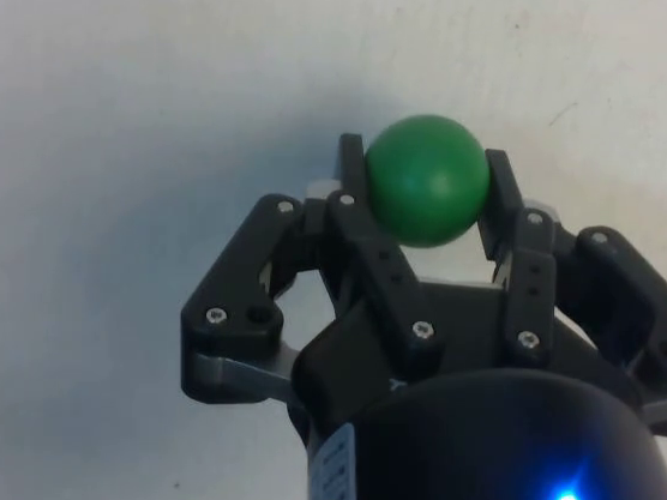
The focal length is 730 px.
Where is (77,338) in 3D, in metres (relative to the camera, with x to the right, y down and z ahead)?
(-0.129, 0.045, 0.368)

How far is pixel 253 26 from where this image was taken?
28.2 centimetres

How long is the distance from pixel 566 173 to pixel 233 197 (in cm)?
14.5

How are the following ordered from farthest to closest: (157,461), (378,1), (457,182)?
(157,461), (378,1), (457,182)

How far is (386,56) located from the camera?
0.288 m

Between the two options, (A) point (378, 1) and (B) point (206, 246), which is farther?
(B) point (206, 246)

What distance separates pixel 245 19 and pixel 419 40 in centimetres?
6.7

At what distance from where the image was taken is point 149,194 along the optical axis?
0.322m

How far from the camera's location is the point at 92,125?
0.304 metres

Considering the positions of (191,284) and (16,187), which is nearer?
(16,187)

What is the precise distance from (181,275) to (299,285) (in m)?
0.056

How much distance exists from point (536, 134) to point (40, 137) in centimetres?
20.6

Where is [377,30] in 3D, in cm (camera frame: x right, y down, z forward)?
(1.7, -8.4, 28.2)

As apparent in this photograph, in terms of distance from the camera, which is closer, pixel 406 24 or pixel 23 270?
pixel 406 24

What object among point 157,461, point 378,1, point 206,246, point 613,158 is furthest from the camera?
point 157,461

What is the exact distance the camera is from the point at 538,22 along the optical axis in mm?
281

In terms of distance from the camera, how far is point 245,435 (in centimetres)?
40.7

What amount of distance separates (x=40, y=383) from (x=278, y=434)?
130mm

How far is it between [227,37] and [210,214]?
7.9cm

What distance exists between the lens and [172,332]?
36.6 cm

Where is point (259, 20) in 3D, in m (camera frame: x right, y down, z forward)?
(-0.028, -0.086, 0.281)

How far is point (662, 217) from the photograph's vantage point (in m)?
0.328

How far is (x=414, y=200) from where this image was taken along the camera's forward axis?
20.1cm
